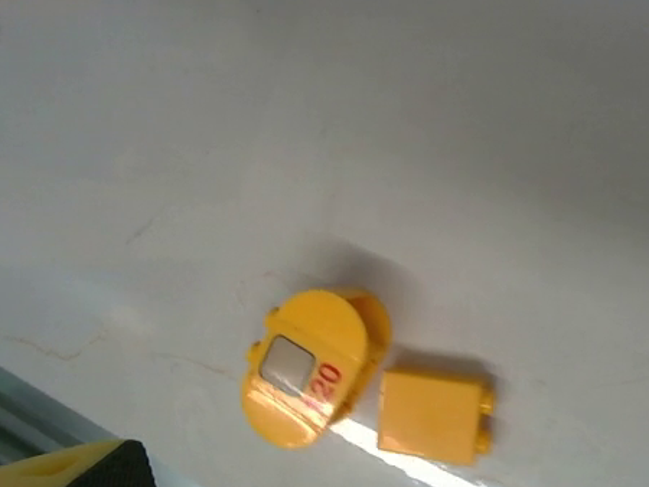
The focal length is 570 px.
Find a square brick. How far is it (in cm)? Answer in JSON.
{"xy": [433, 415], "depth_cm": 21.2}
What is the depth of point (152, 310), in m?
0.26
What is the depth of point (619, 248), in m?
0.21
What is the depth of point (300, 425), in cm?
21.0
